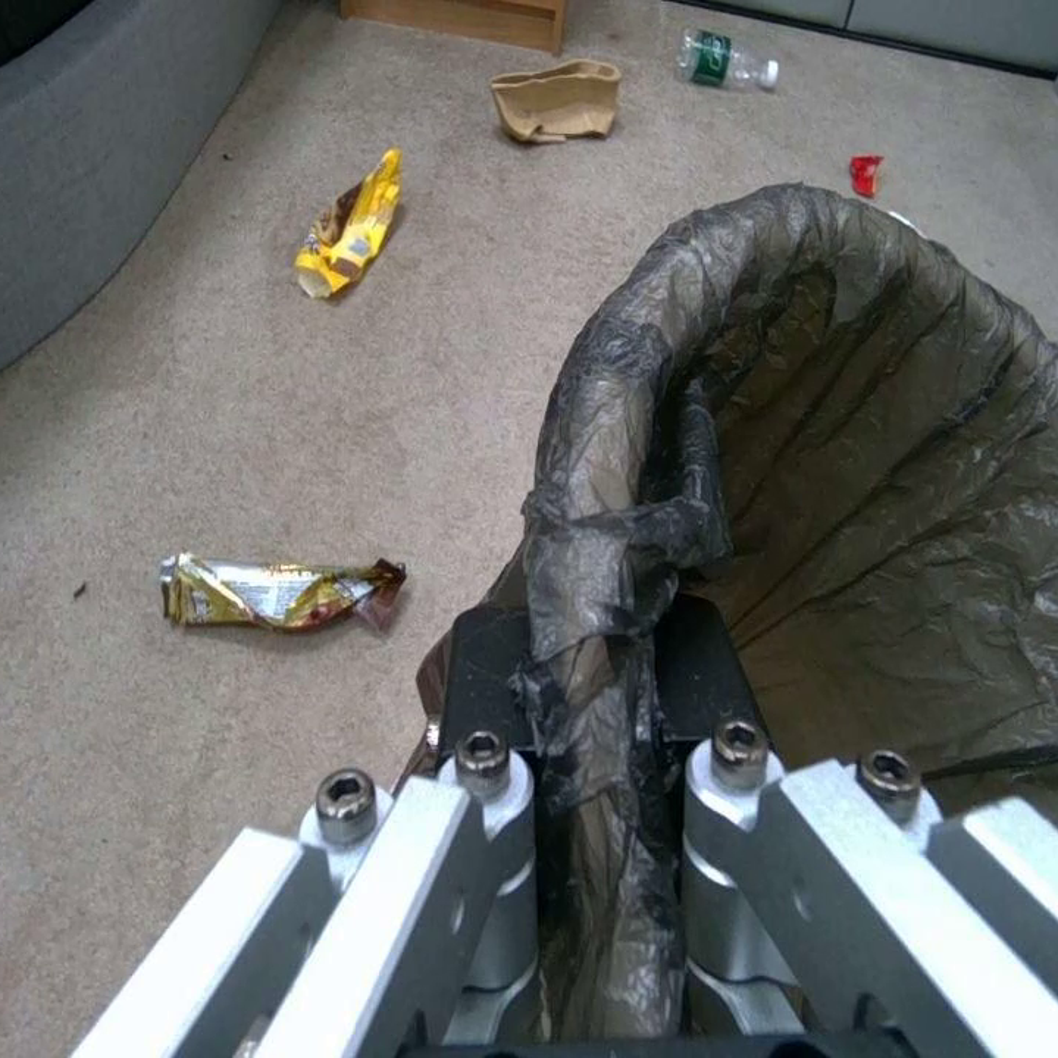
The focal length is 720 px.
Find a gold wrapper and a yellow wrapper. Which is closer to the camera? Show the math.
Gold wrapper: pixel (278, 591), depth: about 56.3 cm
Yellow wrapper: pixel (351, 229), depth: about 83.4 cm
Compare the depths: 56.3 < 83.4
Closer: gold wrapper
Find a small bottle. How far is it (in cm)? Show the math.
Location: (726, 62)
Opposite edges: (678, 54), (779, 69)
Apparent size = sqrt((779 - 678)^2 + (69 - 54)^2) = 102 px
Real size: about 17.5 cm
Depth = focal length * real size / apparent size = 720 * 17.5 / 102 = 123.5 cm
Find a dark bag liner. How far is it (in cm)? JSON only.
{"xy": [845, 443], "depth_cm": 20.2}
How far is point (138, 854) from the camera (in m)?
0.470
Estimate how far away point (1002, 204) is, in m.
1.077
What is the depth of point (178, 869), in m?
0.468
